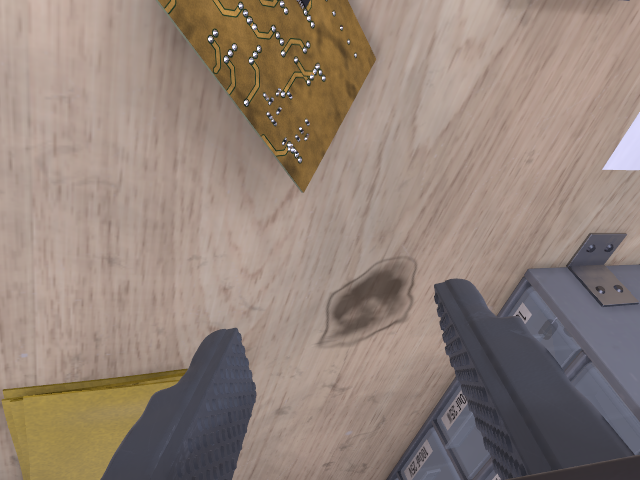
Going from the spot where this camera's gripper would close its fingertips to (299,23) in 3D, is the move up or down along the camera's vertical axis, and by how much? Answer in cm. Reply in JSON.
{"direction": "up", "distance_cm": 11.6}

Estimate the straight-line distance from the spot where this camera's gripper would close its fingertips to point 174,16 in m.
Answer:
0.114

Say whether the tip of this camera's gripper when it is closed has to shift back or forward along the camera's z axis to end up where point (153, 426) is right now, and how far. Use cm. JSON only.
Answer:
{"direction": "back", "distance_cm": 5.5}

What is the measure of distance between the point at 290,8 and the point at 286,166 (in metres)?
0.060

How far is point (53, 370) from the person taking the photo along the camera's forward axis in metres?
0.358

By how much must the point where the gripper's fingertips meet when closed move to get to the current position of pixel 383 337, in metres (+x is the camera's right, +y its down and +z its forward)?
(0.042, 0.044, 0.271)

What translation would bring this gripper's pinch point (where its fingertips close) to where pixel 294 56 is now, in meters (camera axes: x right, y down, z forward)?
(-0.017, -0.103, 0.049)

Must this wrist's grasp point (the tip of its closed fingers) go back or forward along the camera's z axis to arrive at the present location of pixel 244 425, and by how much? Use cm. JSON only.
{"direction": "back", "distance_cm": 1.9}

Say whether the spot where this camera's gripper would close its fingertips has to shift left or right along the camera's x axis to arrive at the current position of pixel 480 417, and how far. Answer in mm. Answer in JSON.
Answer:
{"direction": "right", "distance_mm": 29}

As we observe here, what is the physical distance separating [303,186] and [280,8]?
7.0 cm

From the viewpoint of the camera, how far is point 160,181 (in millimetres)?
292

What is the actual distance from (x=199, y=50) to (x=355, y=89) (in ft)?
0.303

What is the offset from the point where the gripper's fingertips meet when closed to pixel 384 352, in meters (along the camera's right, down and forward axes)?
(0.044, 0.058, 0.286)

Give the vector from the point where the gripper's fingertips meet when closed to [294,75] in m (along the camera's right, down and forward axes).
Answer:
(-0.017, -0.096, 0.051)

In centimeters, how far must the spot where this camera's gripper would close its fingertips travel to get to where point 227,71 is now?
10.1

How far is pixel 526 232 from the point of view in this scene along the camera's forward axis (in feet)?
1.387

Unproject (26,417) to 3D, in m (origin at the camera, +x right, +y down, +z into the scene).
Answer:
(-0.183, 0.111, 0.369)

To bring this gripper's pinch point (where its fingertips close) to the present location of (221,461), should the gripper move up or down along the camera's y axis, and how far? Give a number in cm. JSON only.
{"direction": "down", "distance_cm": 2.2}

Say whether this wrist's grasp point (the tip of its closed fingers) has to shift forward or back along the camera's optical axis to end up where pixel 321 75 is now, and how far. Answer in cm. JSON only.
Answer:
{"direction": "forward", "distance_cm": 6.4}

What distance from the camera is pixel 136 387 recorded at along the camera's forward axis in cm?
38.5
